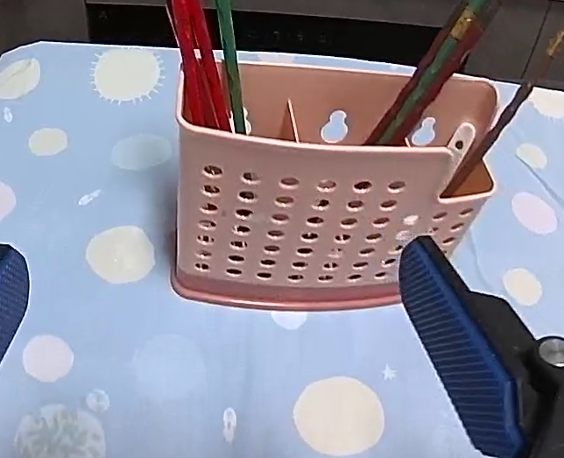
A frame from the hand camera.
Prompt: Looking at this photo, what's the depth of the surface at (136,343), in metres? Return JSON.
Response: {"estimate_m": 0.319}

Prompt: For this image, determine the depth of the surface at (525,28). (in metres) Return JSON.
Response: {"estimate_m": 0.757}

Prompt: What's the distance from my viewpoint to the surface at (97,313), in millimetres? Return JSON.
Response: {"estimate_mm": 327}

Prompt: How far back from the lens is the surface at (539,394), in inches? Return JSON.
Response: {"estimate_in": 3.0}

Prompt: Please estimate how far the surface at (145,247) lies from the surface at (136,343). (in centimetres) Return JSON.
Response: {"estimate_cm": 7.4}

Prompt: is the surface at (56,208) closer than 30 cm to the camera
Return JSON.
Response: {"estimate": false}

